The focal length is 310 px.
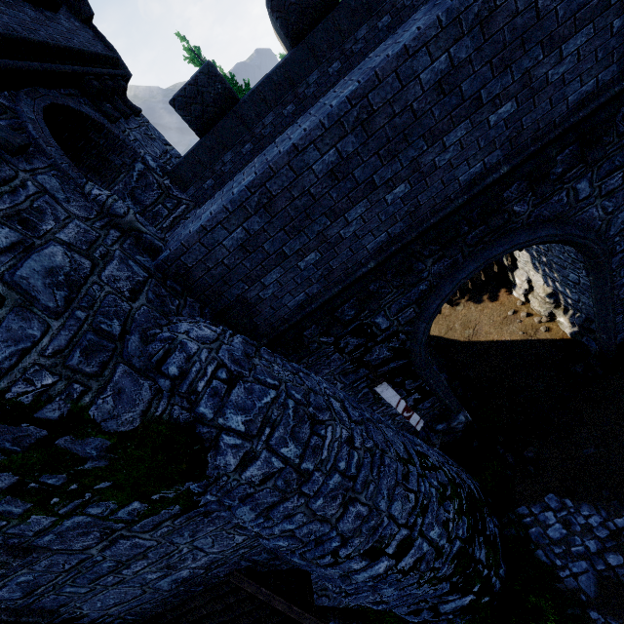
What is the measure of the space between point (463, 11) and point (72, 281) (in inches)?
233

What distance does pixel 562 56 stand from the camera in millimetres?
4496

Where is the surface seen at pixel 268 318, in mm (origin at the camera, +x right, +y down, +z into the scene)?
(-873, 128, 6277)

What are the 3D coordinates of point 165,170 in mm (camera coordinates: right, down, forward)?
(-3601, -3481, 7656)

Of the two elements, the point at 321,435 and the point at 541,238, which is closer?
the point at 321,435

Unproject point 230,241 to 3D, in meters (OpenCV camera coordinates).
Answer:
(-1.36, -1.18, 5.20)

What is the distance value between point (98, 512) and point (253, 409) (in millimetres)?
2495

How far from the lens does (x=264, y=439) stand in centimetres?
418

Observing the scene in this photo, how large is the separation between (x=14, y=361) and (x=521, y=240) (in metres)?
8.30

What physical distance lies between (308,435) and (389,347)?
4.16 m

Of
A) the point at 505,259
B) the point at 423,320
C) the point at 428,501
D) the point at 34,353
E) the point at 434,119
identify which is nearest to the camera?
the point at 34,353

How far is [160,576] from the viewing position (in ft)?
19.3

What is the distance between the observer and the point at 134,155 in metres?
7.28

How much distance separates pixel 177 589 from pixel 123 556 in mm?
2226

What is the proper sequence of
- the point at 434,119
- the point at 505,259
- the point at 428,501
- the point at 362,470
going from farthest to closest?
the point at 505,259 > the point at 428,501 > the point at 362,470 > the point at 434,119

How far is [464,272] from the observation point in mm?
6883

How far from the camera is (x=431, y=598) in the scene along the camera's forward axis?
7.87 m

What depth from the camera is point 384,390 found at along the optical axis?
762 centimetres

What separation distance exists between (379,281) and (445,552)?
5.92 meters

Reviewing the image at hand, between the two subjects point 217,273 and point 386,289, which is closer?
point 217,273

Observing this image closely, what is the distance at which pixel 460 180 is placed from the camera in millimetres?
5320

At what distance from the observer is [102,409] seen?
3.23 meters

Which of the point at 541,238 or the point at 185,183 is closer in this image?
the point at 541,238
